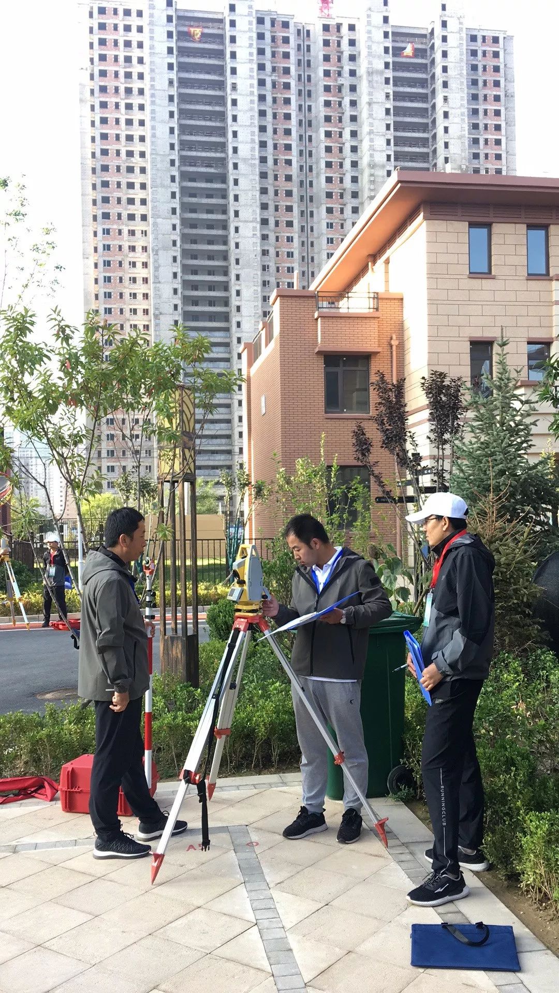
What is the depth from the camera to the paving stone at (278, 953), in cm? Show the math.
Opposite edges: (273, 938), (279, 964)
Actual size parallel to the image plane ≈ 11.6 cm
Apparent size = √((279 − 273)² + (964 − 938)²) = 27 px
Focal length ≈ 810 px
Depth = focal length × actual size ÷ apparent size = 810 × 11.6 ÷ 27 = 348.0 cm
